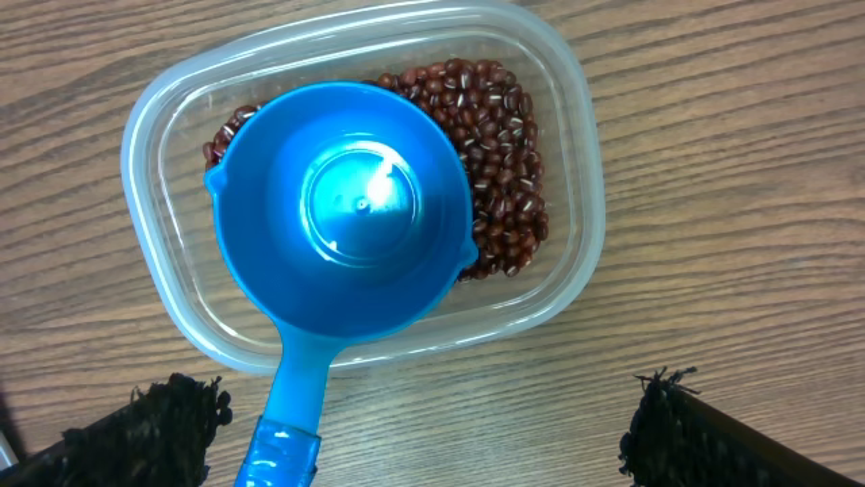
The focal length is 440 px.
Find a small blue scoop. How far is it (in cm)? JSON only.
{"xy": [338, 184], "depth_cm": 18.1}
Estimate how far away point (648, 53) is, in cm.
20.6
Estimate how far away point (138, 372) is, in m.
0.24
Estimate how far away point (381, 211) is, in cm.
18.2
